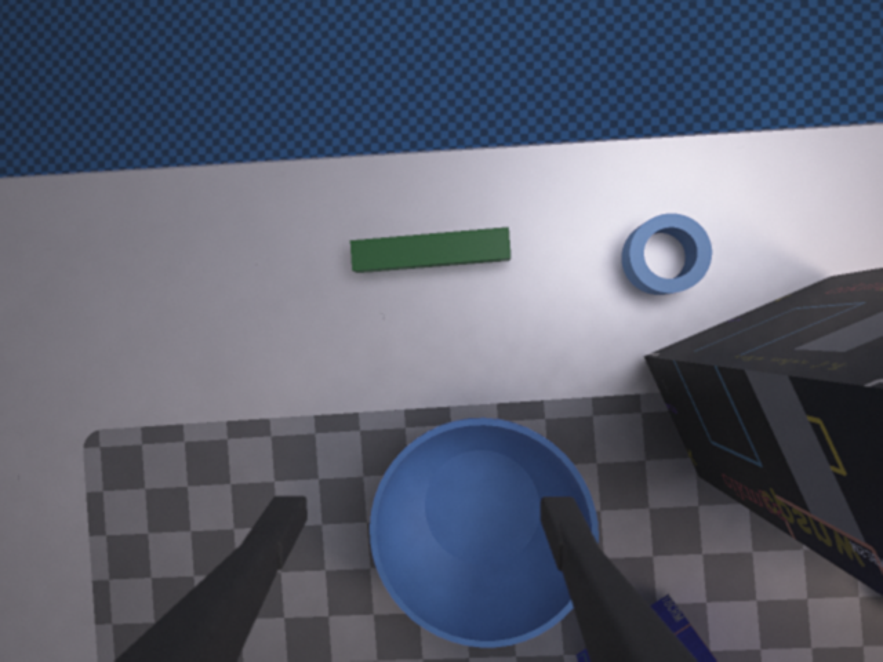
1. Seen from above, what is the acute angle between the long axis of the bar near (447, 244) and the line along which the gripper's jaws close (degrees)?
Around 4°.
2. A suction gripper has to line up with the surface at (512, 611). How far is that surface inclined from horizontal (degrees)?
Around 65°.
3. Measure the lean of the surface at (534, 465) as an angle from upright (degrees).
Around 47°.
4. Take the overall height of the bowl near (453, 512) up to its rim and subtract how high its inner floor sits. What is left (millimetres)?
Around 42mm.
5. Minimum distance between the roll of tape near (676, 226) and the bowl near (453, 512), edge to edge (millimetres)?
Around 114mm.
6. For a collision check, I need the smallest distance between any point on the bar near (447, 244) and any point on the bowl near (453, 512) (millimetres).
Around 100mm.
